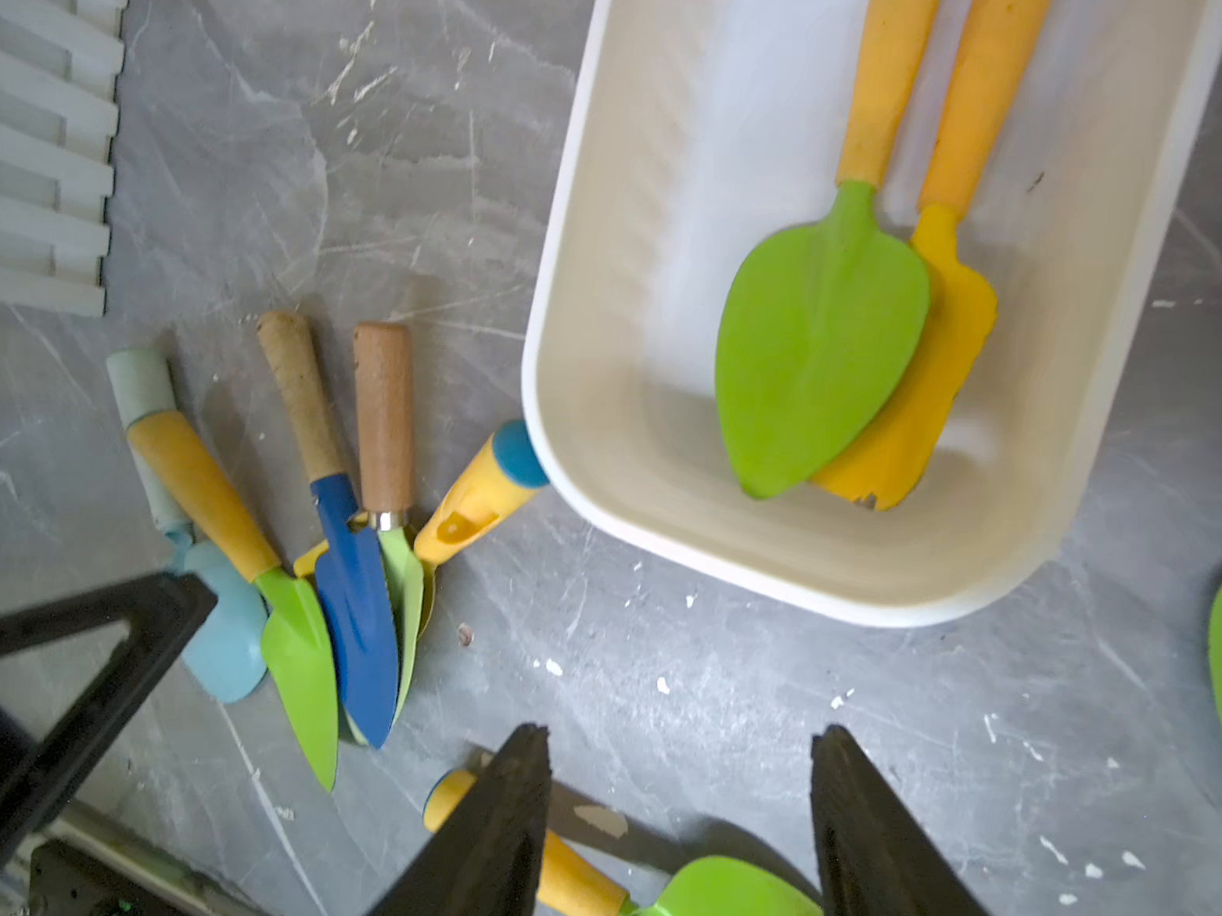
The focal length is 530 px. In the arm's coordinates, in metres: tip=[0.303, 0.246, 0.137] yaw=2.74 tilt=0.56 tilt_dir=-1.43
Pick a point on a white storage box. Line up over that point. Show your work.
White storage box: pixel (714, 89)
Going straight down, the gripper lands at: (764, 587)
Offset right in the picture ~ -0.018 m
Offset up in the picture ~ 0.191 m
Picture right, in the arm's axes = (cos(yaw), sin(yaw)) = (cos(2.74), sin(2.74)) = (-0.920, 0.391)
Picture up, in the arm's axes = (-sin(yaw), cos(yaw)) = (-0.391, -0.920)
Move = offset right * picture right + offset up * picture up = -0.018 * (-0.920, 0.391) + 0.191 * (-0.391, -0.920) = (-0.058, -0.183) m
New position = tip + move = (0.303, 0.246) + (-0.058, -0.183) = (0.245, 0.063) m
Distance to move = sqrt((-0.058)**2 + (-0.183)**2) = 0.192 m
Lined up before the move (within 0.02 m)? 0.192 >= 0.02, so no
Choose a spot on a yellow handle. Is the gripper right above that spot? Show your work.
Yellow handle: pixel (886, 80)
Going straight down, the gripper lands at: (764, 587)
Offset right in the picture ~ 0.045 m
Offset up in the picture ~ 0.170 m
Picture right, in the arm's axes = (cos(yaw), sin(yaw)) = (cos(2.74), sin(2.74)) = (-0.920, 0.391)
Picture up, in the arm's axes = (-sin(yaw), cos(yaw)) = (-0.391, -0.920)
Move = offset right * picture right + offset up * picture up = 0.045 * (-0.920, 0.391) + 0.170 * (-0.391, -0.920) = (-0.108, -0.139) m
New position = tip + move = (0.303, 0.246) + (-0.108, -0.139) = (0.195, 0.107) m
Distance to move = sqrt((-0.108)**2 + (-0.139)**2) = 0.176 m
Lined up (within 0.02 m)? 0.176 >= 0.02, so no
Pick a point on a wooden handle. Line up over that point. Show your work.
Wooden handle: pixel (986, 92)
Going straight down, the gripper lands at: (764, 587)
Offset right in the picture ~ 0.076 m
Offset up in the picture ~ 0.162 m
Picture right, in the arm's axes = (cos(yaw), sin(yaw)) = (cos(2.74), sin(2.74)) = (-0.920, 0.391)
Picture up, in the arm's axes = (-sin(yaw), cos(yaw)) = (-0.391, -0.920)
Move = offset right * picture right + offset up * picture up = 0.076 * (-0.920, 0.391) + 0.162 * (-0.391, -0.920) = (-0.133, -0.119) m
New position = tip + move = (0.303, 0.246) + (-0.133, -0.119) = (0.170, 0.127) m
Distance to move = sqrt((-0.133)**2 + (-0.119)**2) = 0.178 m
Lined up before the move (within 0.02 m)? 0.178 >= 0.02, so no
